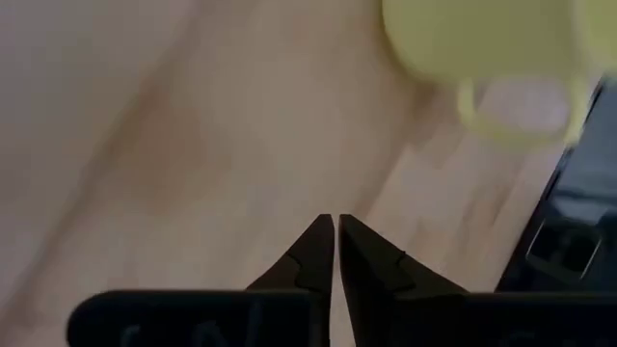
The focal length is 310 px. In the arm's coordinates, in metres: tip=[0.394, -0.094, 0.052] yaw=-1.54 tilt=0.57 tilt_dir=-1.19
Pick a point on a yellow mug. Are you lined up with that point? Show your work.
Yellow mug: pixel (468, 41)
Where the gripper would land: (272, 199)
Gap right in the image ≈ 0.072 m
Gap up in the image ≈ 0.073 m
Image right, in the arm's axes = (cos(yaw), sin(yaw)) = (cos(-1.54), sin(-1.54)) = (0.031, -1.000)
Image up, in the arm's axes = (-sin(yaw), cos(yaw)) = (1.000, 0.031)
Move = gap right × image right + gap up × image up = 0.072 × (0.031, -1.000) + 0.073 × (1.000, 0.031) = (0.075, -0.070) m
Target = tip + move = (0.394, -0.094) + (0.075, -0.070) = (0.469, -0.164) m
Distance to move = √(0.075² + (-0.070)²) = 0.103 m
Lined up (within 0.02 m)? 0.103 ≥ 0.02, so no
